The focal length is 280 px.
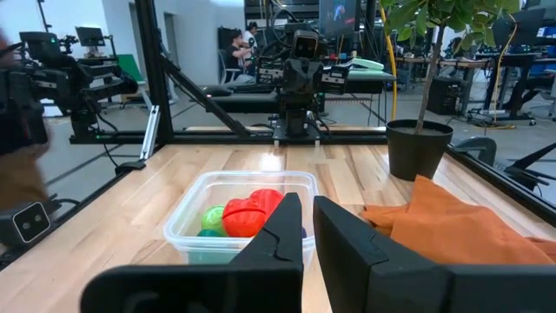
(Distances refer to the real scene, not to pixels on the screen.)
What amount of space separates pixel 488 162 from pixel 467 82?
382.1 cm

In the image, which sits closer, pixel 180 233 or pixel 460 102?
pixel 180 233

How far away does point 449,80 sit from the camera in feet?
12.521

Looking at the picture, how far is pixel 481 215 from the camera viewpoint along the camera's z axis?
34.2cm

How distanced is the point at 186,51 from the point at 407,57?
3.494 meters

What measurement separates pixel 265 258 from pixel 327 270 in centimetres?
3.1

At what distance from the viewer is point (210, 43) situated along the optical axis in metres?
4.719

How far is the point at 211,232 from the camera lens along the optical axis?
32.8 cm

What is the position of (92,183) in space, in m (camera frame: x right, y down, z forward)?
(-0.390, 0.049, 0.592)

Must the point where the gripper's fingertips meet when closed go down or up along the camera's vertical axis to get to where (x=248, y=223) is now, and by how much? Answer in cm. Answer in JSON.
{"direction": "down", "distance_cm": 5.4}

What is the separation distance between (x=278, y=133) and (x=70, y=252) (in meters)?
0.529

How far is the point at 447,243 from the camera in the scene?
1.091 ft

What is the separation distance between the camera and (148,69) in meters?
0.719

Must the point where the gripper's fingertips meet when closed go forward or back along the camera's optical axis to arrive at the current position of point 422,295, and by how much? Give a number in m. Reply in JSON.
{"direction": "back", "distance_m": 0.068}

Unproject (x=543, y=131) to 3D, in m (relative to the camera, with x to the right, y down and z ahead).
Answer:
(3.084, -0.326, 3.232)

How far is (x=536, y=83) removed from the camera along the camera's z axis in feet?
11.378

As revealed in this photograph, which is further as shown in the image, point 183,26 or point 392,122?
point 183,26

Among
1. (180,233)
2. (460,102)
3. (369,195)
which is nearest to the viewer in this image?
(180,233)

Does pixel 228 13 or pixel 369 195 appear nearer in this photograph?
pixel 369 195

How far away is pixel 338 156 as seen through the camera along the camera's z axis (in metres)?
0.676

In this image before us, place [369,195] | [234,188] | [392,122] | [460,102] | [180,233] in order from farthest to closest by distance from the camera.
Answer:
[460,102], [392,122], [369,195], [234,188], [180,233]

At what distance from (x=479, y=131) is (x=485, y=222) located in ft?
12.126

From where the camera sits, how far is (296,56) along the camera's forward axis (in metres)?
0.586

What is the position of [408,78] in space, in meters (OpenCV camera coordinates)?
(1.867, -1.148, 3.971)

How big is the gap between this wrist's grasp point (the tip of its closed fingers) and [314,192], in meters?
0.263

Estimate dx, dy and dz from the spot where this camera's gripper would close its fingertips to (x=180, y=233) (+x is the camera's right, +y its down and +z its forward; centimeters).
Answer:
(-11.8, 6.3, 20.3)

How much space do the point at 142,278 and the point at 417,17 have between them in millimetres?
520
